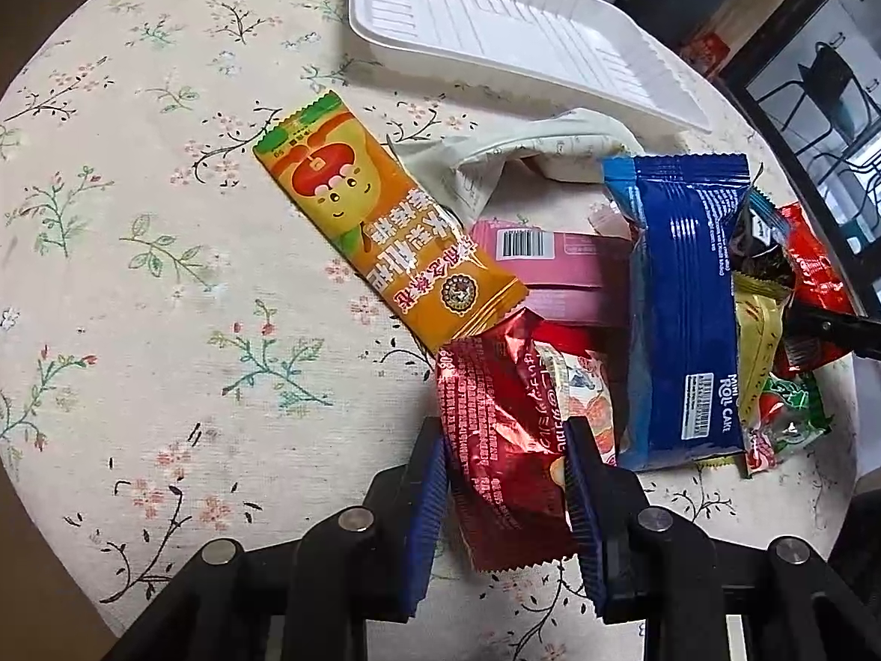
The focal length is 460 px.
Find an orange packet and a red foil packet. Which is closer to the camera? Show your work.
Orange packet: pixel (358, 194), depth ≈ 16.7 cm
Red foil packet: pixel (499, 410), depth ≈ 11.2 cm
Comparison: 11.2 < 16.7
Closer: red foil packet
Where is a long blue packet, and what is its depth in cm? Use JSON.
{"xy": [682, 200], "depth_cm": 16.4}
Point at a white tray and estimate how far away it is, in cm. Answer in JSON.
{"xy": [436, 11], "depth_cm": 26.8}
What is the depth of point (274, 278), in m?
0.15
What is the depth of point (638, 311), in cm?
17.0
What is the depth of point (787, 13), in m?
1.75
